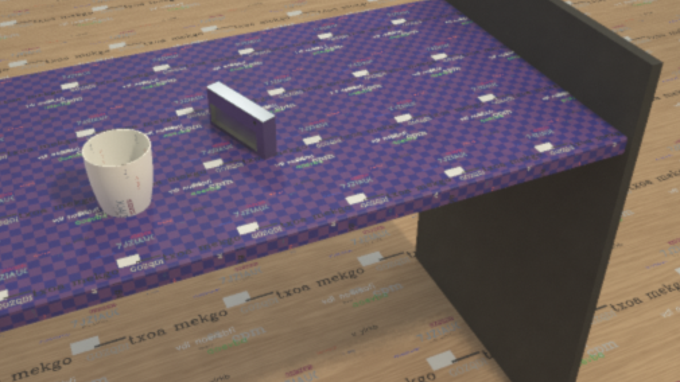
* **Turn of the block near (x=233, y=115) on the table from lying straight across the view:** 46°
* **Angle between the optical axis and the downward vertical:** 52°
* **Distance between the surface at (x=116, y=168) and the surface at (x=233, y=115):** 9 inches
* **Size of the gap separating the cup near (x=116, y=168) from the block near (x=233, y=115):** 6 inches
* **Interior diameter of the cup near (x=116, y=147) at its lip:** 3 inches
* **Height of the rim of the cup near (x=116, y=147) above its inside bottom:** 3 inches
